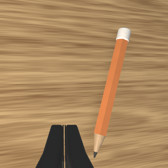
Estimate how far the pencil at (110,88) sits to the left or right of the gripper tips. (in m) right 0.037 m
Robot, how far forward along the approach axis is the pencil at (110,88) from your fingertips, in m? roughly 0.035 m
